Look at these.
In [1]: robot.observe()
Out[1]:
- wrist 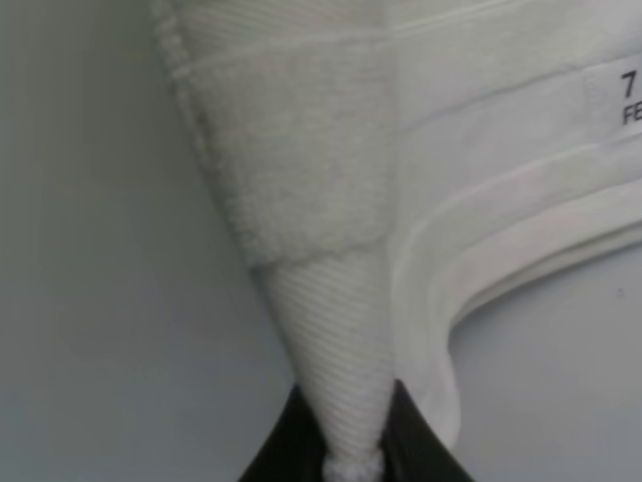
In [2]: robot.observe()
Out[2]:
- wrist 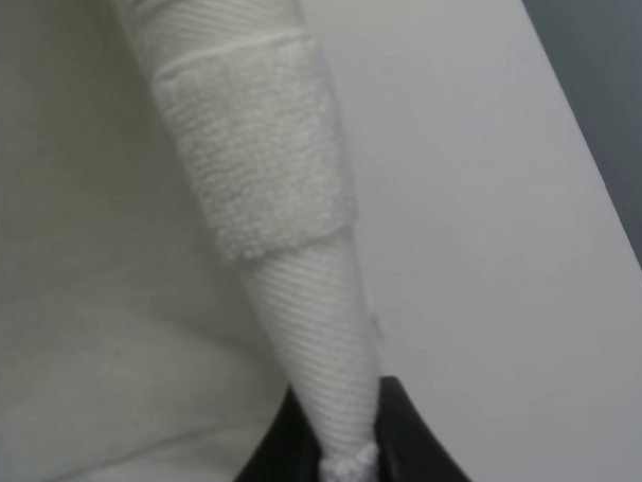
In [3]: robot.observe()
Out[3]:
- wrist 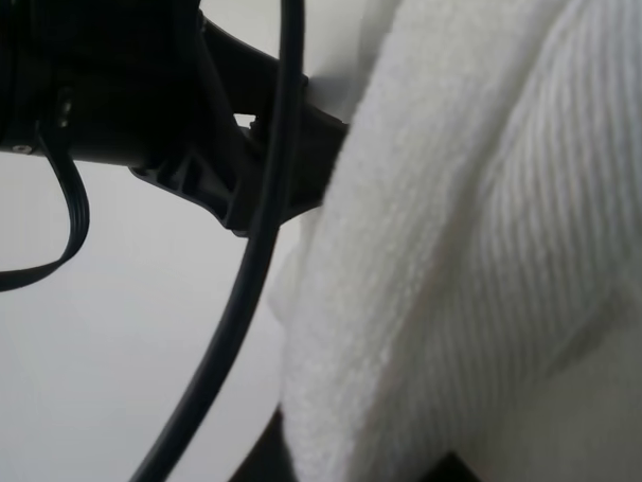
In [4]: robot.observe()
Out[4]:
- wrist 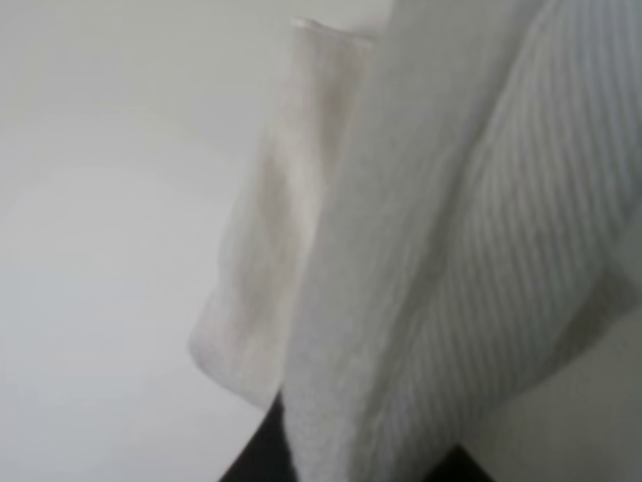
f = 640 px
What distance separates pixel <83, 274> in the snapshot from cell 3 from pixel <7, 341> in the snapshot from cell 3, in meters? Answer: Around 0.124 m
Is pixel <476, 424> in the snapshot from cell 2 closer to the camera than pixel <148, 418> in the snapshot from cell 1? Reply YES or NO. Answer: NO
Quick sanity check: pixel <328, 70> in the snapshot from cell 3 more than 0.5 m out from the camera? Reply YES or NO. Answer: NO
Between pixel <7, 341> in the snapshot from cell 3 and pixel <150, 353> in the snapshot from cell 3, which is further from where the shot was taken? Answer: Pixel <7, 341> in the snapshot from cell 3
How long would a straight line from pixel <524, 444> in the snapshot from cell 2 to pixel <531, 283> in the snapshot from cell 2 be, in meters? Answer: Around 0.081 m
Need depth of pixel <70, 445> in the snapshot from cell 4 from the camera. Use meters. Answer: Around 0.344 m
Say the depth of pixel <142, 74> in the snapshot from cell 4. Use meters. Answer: Around 0.343 m
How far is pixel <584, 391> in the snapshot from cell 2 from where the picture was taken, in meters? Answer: Around 0.352 m
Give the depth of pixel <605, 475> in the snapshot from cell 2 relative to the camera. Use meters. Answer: Around 0.360 m
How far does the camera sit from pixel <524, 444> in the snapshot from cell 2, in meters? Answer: Around 0.328 m
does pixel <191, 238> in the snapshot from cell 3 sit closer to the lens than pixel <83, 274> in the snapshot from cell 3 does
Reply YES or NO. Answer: YES
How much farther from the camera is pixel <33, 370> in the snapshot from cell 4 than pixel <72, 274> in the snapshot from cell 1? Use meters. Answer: 0.116 m
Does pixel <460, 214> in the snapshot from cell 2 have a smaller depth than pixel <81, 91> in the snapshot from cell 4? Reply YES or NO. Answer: YES
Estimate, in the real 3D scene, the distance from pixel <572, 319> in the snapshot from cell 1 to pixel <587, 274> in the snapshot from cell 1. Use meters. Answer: Around 0.022 m
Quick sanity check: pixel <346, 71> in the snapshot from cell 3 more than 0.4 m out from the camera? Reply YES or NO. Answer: NO
